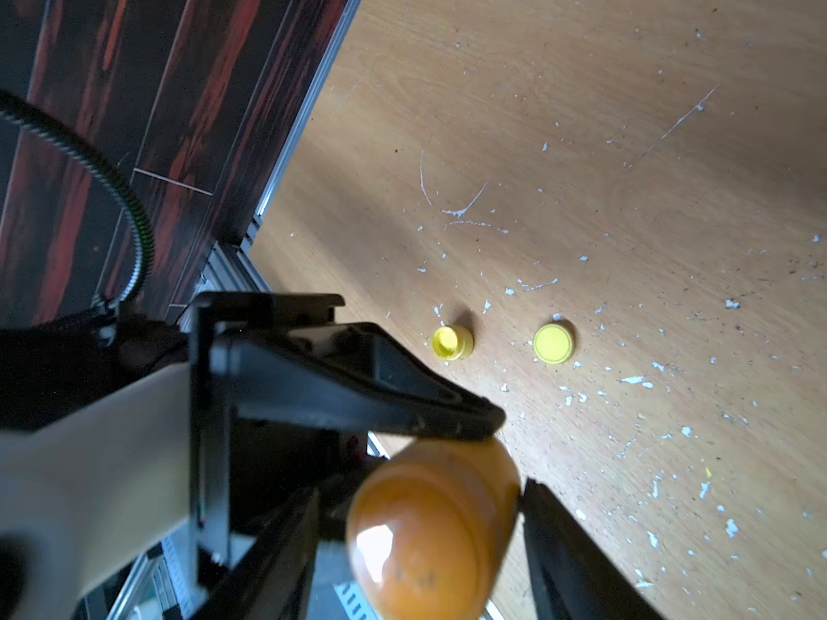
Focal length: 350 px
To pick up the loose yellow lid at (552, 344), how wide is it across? 3.3 cm
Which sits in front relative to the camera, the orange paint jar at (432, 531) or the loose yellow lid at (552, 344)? the orange paint jar
